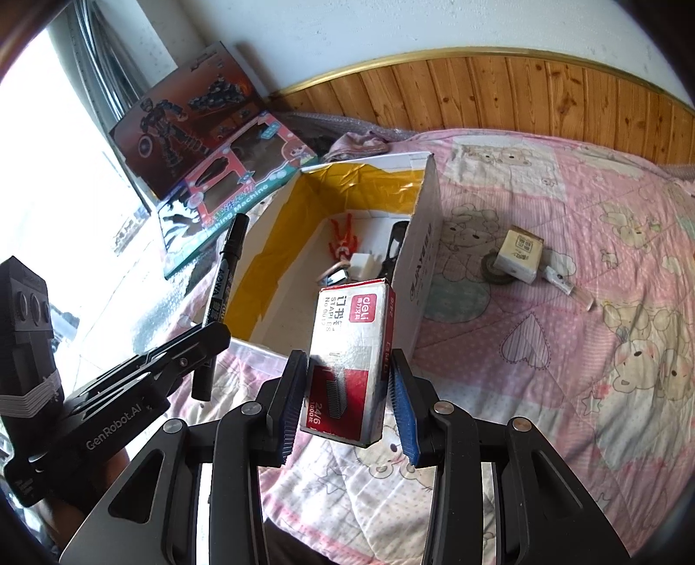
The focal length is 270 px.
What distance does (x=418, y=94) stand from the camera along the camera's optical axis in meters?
0.514

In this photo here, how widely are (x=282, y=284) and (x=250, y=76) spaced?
2.426 feet

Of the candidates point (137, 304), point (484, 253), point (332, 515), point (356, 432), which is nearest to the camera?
point (356, 432)

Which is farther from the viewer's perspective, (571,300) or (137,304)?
(137,304)

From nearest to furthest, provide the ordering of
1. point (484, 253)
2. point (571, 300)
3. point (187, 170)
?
1. point (571, 300)
2. point (484, 253)
3. point (187, 170)

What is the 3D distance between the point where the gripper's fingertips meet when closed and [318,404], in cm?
2.7

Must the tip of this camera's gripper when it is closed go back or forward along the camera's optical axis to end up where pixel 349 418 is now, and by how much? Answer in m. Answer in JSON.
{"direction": "back", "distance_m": 0.029}

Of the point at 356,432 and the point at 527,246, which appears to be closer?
the point at 356,432

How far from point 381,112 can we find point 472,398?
692 millimetres

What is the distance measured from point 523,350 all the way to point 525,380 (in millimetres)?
35

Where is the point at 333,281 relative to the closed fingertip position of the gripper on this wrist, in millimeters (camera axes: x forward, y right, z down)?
(236, -15, -46)

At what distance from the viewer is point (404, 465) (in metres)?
0.218

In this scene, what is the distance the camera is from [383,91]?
54.4 cm

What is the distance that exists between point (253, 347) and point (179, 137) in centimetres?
76.1

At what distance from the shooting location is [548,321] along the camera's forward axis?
24.3 centimetres

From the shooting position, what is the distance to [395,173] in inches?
14.39

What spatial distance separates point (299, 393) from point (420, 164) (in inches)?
13.44

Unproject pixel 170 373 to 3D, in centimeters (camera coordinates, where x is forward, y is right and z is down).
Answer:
(11.0, -8.7, 4.3)

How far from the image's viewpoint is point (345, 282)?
0.361 m

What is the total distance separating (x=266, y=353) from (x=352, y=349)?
0.122 metres

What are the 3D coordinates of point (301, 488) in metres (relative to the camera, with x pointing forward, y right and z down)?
(0.230, -0.046, 0.219)

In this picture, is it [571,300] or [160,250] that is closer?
[571,300]

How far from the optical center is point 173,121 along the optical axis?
0.565m

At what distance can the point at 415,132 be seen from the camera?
1.991 ft

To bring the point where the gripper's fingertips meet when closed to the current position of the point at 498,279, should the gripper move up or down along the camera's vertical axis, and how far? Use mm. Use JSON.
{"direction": "up", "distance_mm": 47}

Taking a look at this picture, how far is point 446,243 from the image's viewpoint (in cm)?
37.0

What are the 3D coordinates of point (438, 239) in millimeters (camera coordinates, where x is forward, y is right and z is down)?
(362, 136, -69)
